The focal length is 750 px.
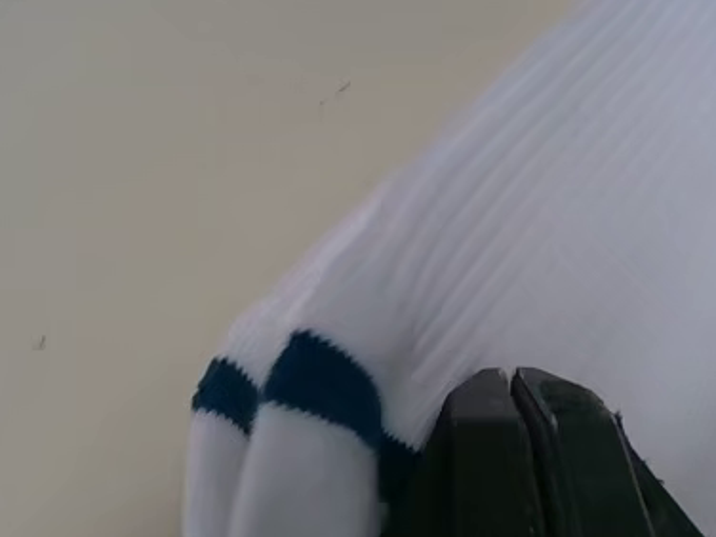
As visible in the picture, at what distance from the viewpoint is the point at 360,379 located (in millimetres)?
88

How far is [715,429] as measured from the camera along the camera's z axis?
0.317 feet

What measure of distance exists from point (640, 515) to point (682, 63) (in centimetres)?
9.6

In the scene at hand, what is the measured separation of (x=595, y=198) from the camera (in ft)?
0.371

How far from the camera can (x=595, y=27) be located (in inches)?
5.19

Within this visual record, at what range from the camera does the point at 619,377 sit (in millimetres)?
98

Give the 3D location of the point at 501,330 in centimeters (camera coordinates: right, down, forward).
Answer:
(1.9, 0.8, 9.9)

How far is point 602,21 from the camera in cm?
13.3

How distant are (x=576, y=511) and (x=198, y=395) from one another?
0.045m

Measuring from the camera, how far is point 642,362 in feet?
0.330

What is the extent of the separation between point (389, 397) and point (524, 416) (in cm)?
2.0

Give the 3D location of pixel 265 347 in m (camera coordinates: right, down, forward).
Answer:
(-0.010, 0.009, 0.084)

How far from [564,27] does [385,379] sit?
0.077 meters

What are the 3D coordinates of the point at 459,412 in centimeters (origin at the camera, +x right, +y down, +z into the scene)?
(1.0, 1.4, 7.3)

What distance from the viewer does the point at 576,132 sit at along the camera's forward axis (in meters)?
0.119

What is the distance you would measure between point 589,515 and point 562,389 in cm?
2.1

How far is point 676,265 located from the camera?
4.32 inches

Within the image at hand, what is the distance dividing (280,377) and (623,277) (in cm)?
5.6

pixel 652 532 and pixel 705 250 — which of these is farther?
pixel 705 250
